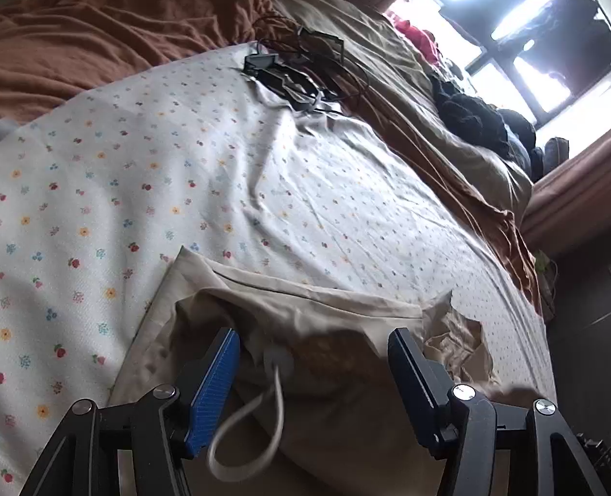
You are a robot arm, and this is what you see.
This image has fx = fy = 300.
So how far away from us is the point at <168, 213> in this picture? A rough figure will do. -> 20 centimeters.
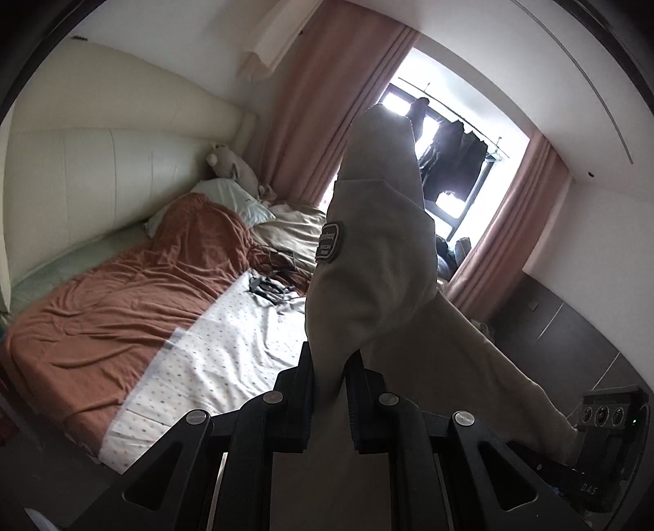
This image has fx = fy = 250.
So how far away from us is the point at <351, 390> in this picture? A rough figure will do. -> 8 centimeters.
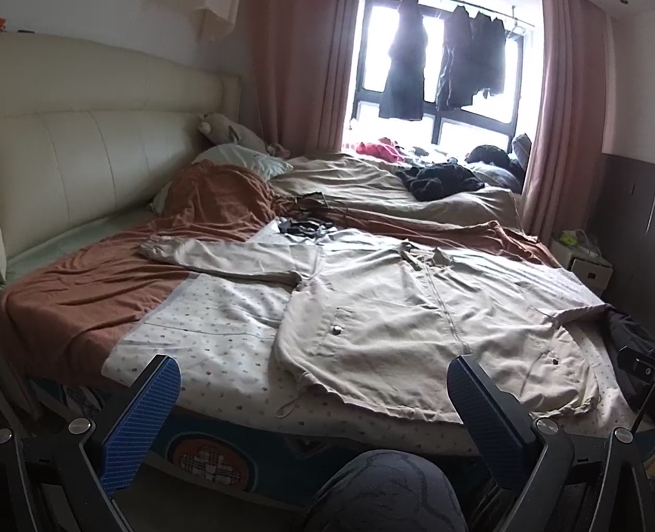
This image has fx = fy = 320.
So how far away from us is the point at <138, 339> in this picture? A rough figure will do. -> 38 centimeters.
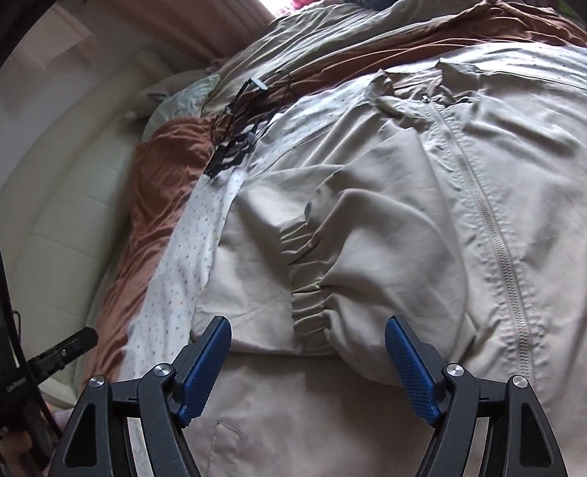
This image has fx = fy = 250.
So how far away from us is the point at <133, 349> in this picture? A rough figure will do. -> 35 centimeters.
